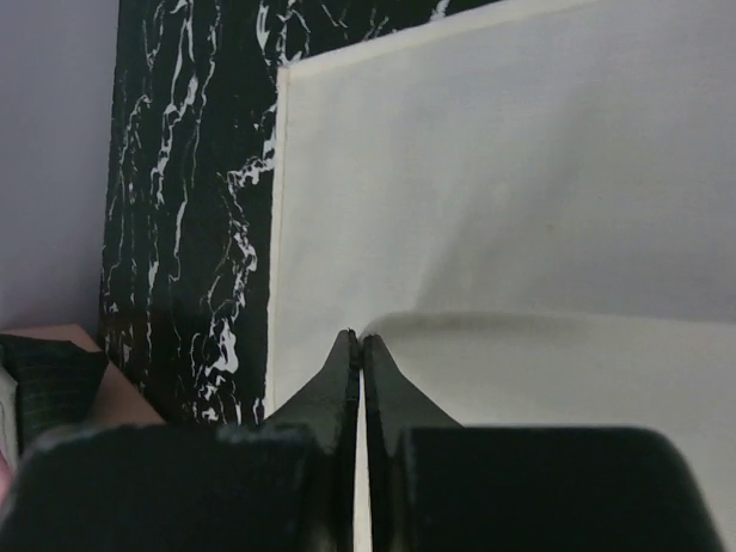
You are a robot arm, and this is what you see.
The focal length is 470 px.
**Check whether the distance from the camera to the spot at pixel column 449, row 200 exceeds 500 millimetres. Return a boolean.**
False

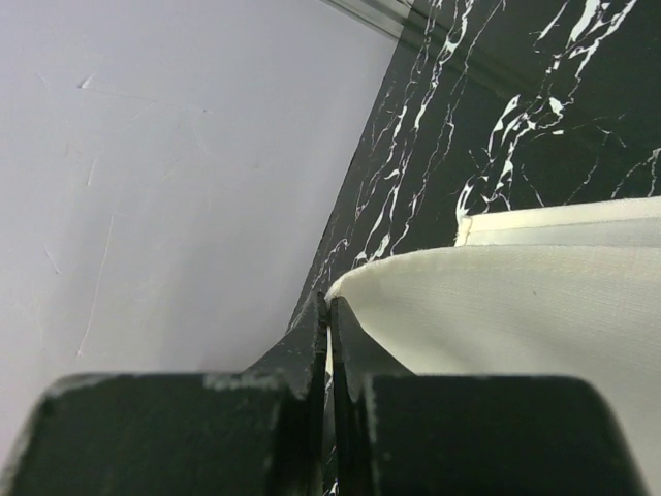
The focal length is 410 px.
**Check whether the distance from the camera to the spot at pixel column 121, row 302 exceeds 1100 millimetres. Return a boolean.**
False

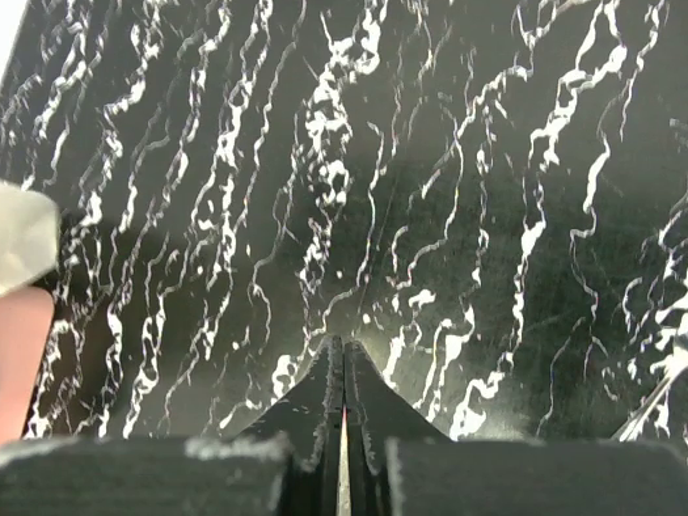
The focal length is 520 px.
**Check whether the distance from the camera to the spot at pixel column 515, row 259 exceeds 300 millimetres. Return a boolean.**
True

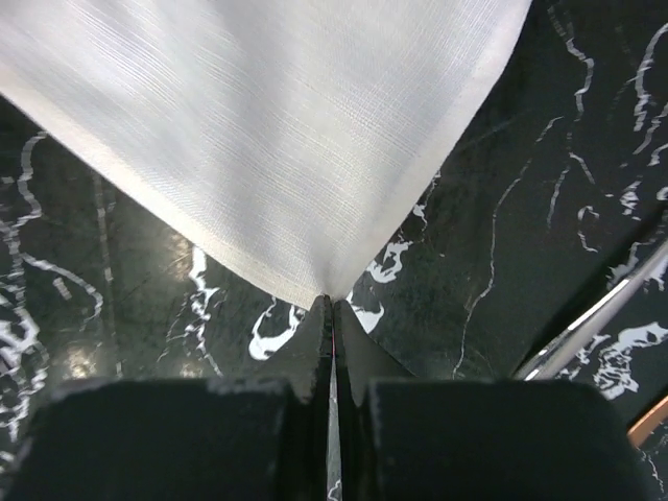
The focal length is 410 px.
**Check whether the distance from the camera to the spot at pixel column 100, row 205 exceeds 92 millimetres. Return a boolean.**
True

